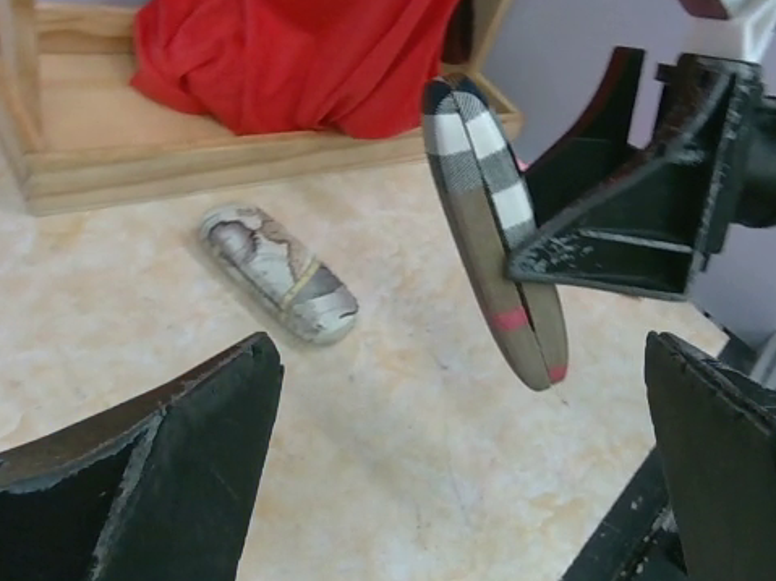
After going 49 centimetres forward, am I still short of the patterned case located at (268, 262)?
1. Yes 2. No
2. No
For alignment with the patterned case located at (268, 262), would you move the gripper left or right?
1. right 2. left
2. left
